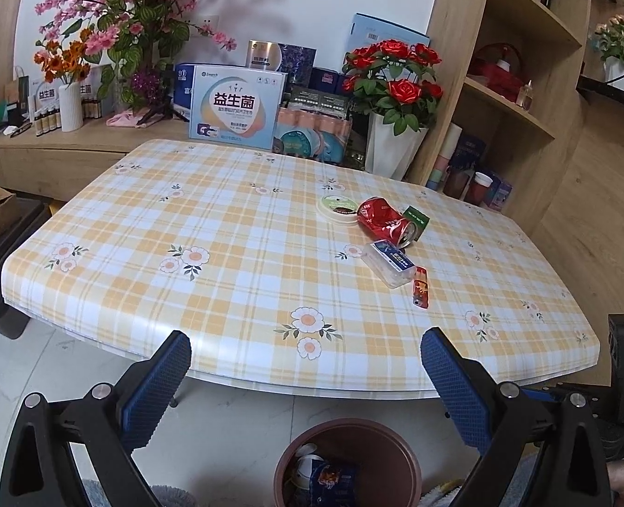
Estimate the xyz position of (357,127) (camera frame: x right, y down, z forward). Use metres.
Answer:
(0.162, -0.441, 0.928)

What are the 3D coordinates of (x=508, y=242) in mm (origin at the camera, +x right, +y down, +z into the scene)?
(552, -27, 663)

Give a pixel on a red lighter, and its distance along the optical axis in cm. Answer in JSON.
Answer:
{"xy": [421, 286], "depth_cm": 41.1}

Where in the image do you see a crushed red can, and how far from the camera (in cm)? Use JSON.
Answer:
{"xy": [382, 219], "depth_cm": 48.3}

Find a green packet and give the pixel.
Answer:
(417,219)

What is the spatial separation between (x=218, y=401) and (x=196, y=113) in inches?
32.62

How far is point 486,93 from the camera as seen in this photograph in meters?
0.58

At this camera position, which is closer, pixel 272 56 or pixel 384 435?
pixel 384 435

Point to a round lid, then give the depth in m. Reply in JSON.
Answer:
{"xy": [336, 205], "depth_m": 0.522}

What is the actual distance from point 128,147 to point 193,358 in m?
0.74

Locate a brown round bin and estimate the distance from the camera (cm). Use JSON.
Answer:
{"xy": [348, 479], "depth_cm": 50.2}

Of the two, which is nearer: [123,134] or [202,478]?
[202,478]

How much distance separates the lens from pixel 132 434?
56mm

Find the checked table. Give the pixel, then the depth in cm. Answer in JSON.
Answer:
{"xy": [213, 228], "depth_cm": 42.1}

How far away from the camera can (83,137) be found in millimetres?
705

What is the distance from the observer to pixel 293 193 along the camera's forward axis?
1.840 ft

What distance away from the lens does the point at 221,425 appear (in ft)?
1.99

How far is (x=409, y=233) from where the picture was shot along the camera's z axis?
47.4 centimetres

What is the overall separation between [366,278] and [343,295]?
0.06m

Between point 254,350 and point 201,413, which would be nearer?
point 254,350

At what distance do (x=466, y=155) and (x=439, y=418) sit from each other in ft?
3.16

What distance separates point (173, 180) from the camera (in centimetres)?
51.1

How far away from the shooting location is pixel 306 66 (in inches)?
29.71
